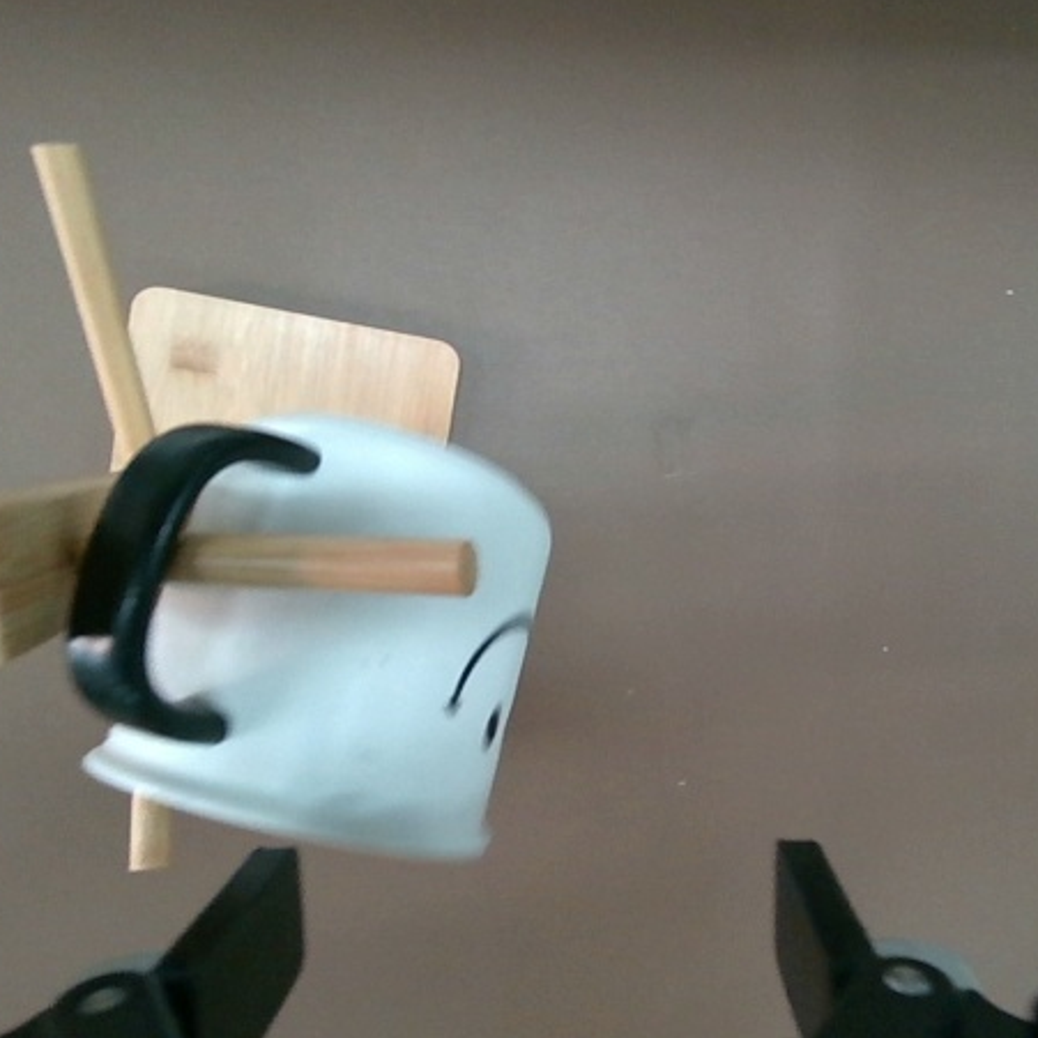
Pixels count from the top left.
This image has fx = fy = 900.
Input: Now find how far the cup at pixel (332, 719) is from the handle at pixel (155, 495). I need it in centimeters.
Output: Straight line: 5.8 cm.
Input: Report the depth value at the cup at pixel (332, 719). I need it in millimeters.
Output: Approximately 181 mm.
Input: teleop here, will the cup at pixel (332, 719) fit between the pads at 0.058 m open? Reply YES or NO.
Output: NO.
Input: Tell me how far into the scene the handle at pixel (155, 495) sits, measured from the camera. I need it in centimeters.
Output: That's 14.8 cm.
